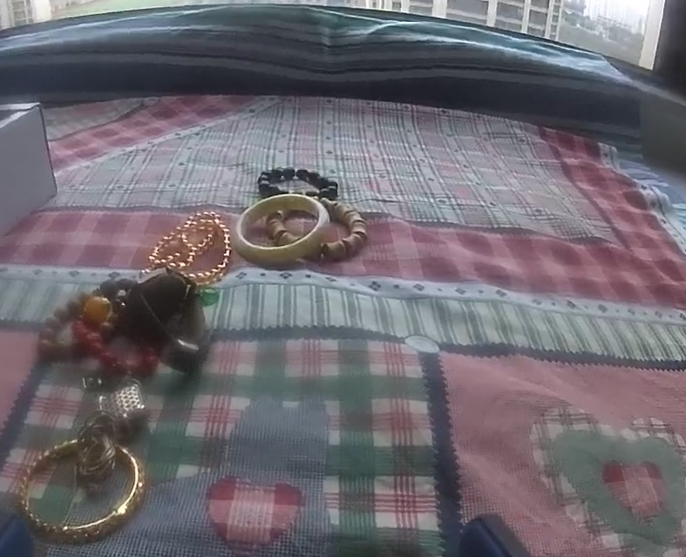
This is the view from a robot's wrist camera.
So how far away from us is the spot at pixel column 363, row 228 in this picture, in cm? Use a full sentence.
Measured from the camera, the spot at pixel column 363, row 228 is 45.5 cm away.
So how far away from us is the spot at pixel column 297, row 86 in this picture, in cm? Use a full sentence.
Measured from the camera, the spot at pixel column 297, row 86 is 74.4 cm away.
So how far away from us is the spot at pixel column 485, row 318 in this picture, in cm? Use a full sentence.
Measured from the camera, the spot at pixel column 485, row 318 is 38.2 cm away.
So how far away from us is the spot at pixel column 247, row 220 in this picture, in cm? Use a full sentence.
Measured from the camera, the spot at pixel column 247, row 220 is 44.4 cm away.
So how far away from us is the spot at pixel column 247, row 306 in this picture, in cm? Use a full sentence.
Measured from the camera, the spot at pixel column 247, row 306 is 36.6 cm away.
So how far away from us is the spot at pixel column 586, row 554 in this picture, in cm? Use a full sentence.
Measured from the camera, the spot at pixel column 586, row 554 is 23.1 cm away.
